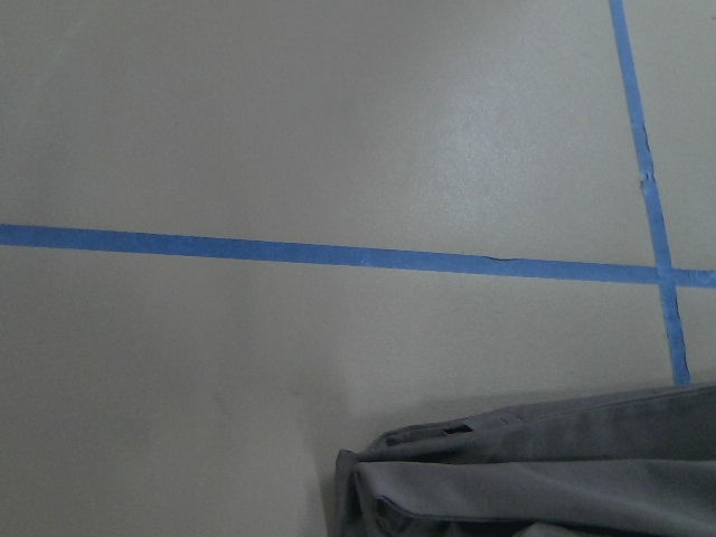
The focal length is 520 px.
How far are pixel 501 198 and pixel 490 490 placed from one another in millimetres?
147

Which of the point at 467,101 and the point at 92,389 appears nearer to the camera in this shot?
the point at 92,389

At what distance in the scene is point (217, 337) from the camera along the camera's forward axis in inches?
9.44

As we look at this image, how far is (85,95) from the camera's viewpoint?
10.38 inches

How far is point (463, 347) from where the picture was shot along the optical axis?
0.26 meters

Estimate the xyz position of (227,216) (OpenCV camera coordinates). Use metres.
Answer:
(-0.065, -0.027, 0.257)

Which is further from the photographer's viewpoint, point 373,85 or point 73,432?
point 373,85

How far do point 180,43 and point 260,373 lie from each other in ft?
0.60

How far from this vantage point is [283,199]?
264 millimetres

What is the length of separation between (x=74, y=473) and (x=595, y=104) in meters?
0.33

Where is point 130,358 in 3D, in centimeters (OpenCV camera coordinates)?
(-10.1, 3.9, 23.1)

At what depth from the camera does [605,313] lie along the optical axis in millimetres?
273

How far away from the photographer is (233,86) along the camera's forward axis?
278mm

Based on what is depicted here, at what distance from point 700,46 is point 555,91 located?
0.12 meters

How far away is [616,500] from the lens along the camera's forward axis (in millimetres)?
235

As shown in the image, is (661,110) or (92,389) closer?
(92,389)

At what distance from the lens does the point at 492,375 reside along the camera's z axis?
254 mm

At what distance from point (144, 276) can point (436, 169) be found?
158 mm

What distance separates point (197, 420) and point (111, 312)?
6.2 centimetres

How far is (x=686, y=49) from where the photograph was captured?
33.7cm

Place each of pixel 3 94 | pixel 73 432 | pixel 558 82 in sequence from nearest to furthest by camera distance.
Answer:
pixel 73 432 < pixel 3 94 < pixel 558 82

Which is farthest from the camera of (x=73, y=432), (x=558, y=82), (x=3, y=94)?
(x=558, y=82)

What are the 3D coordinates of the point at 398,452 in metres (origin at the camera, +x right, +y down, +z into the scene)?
(0.018, 0.081, 0.232)
